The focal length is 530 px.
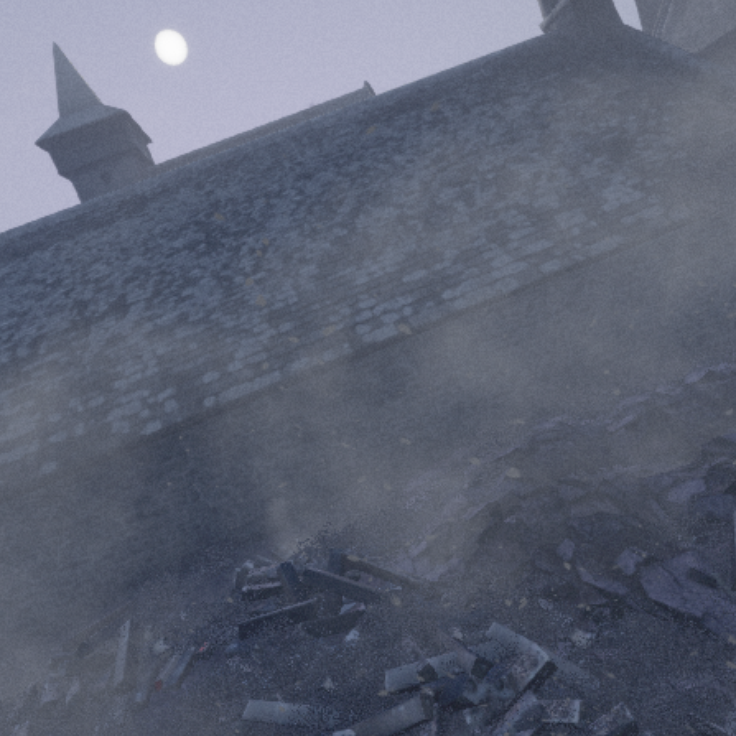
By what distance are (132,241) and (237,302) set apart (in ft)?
15.0

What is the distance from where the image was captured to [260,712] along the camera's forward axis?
5544 mm

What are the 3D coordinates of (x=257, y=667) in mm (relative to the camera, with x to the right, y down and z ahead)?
(-1401, 3801, 6821)

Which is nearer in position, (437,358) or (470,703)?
(470,703)

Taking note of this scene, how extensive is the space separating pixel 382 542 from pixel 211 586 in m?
3.49

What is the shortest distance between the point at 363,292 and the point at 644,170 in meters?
7.10

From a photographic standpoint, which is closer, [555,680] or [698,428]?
[555,680]

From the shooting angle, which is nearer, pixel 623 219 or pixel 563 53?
pixel 623 219

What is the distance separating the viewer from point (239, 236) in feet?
43.4

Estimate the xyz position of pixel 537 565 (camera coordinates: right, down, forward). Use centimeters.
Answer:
(190, 220, 592)

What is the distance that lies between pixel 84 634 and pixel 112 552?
198cm

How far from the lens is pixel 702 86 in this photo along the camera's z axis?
13317 millimetres

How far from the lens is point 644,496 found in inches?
257

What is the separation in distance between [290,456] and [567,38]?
15187 millimetres

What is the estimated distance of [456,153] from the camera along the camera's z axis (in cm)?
1351

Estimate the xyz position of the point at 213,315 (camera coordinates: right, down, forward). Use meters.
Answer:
(-3.42, -1.18, 11.67)

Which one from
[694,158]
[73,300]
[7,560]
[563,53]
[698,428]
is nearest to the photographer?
[698,428]

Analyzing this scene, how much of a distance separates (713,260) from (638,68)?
22.2ft

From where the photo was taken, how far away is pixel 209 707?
19.7ft

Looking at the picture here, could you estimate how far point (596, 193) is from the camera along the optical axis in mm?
11723

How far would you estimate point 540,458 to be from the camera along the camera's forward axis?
25.7 feet

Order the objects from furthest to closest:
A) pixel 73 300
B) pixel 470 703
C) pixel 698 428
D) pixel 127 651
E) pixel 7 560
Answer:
pixel 73 300, pixel 7 560, pixel 127 651, pixel 698 428, pixel 470 703

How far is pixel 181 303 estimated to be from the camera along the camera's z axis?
12.1 meters
